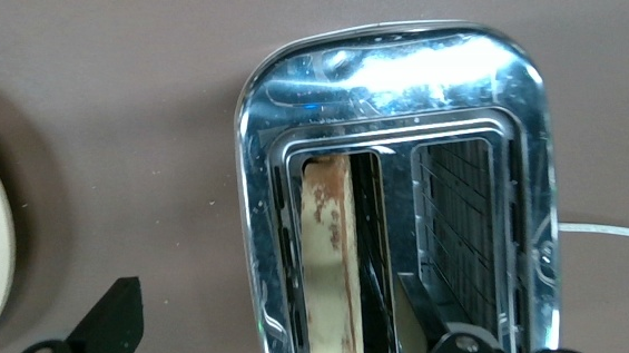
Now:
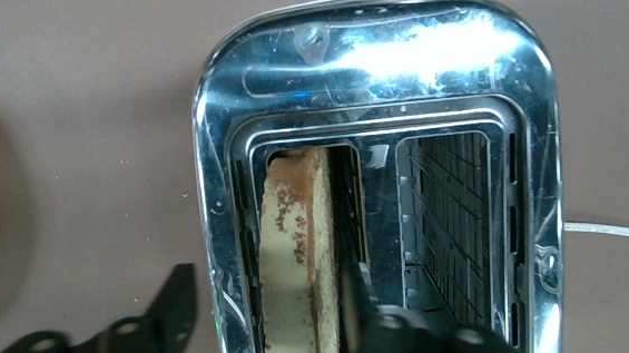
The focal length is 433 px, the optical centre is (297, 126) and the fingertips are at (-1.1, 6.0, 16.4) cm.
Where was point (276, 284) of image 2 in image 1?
[315, 266]
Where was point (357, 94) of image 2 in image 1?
[378, 108]
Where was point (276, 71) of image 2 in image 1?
[309, 90]
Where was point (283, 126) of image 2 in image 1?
[314, 136]
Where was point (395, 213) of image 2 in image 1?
[412, 210]
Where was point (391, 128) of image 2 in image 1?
[406, 137]
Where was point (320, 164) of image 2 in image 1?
[346, 168]
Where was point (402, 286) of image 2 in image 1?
[419, 277]
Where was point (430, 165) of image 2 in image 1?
[439, 170]
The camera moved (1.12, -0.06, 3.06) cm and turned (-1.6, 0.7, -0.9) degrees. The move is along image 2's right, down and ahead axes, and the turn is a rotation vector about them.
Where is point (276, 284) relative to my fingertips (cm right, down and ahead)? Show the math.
Match in image 1: (315, 266)
Lens distortion: small
Without the rotation = (315, 266) rotated by (1.6, -0.7, 0.9) degrees = (307, 253)
Parallax in x = 307 - 276 = 31 px
Pixels from centre = 307 - 297 = 10 px
Depth = (focal length * move right - pixels from centre * move ahead) / parallax = (433 * 1.12 - 10 * 3.06) / 31 = (484.96 - 30.6) / 31 = 454.36 / 31 = 14.7 cm
Right of the camera = (x - centre x) * depth / focal length = (276 - 297) * 14.7 / 433 = -0.7 cm
Down from the camera = (y - centre y) * depth / focal length = (284 - 126) * 14.7 / 433 = 5.4 cm
From the fingertips = (right, down, depth) - fingertips = (-0.7, 5.4, 14.7) - (-1.1, 6.0, 16.4) = (0.4, -0.6, -1.7) cm
Between the fingers? yes
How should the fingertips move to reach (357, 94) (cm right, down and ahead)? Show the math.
Match in image 1: (378, 108)
Lens distortion: small
Without the rotation = (378, 108) rotated by (1.6, -0.7, 0.9) degrees = (373, 97)
Parallax in x = 373 - 357 = 16 px
Pixels from centre = 373 - 297 = 76 px
Depth = (focal length * move right - pixels from centre * move ahead) / parallax = (433 * 1.12 - 76 * 3.06) / 16 = (484.96 - 232.56) / 16 = 252.4 / 16 = 15.8 cm
Right of the camera = (x - centre x) * depth / focal length = (357 - 297) * 15.8 / 433 = 2.2 cm
Down from the camera = (y - centre y) * depth / focal length = (94 - 126) * 15.8 / 433 = -1.2 cm
From the fingertips = (right, down, depth) - fingertips = (2.2, -1.2, 15.8) - (-1.1, 6.0, 16.4) = (3.3, -7.2, -0.6) cm
Between the fingers? no
